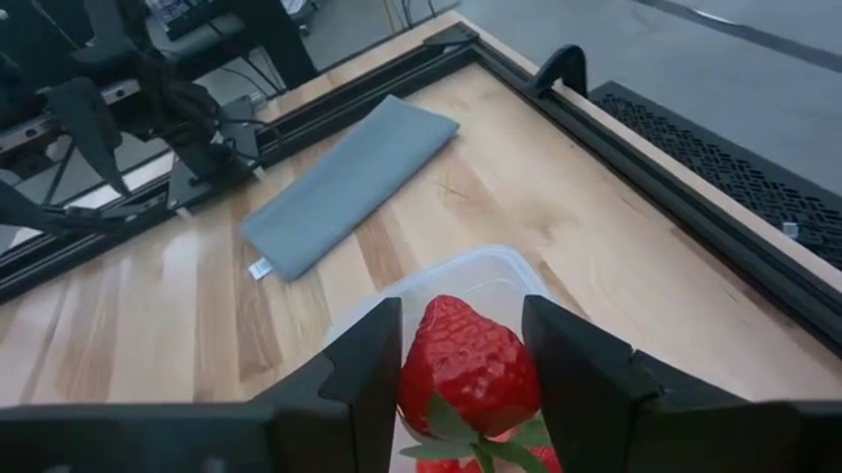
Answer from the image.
Q: how far are the fingertips from the strawberry at [469, 365], in centimetres?
2.4 cm
